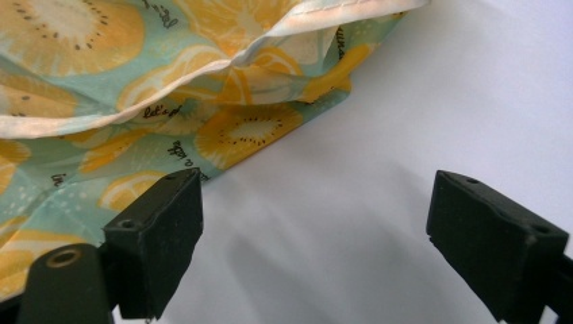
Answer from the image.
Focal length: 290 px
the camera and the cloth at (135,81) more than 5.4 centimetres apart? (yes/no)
Yes.
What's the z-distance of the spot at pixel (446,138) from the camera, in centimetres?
About 13.6 centimetres.
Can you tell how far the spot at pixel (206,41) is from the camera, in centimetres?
The spot at pixel (206,41) sits about 9.2 centimetres away.
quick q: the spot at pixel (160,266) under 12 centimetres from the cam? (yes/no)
Yes.
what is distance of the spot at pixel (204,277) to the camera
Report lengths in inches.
Depth: 4.3 inches.
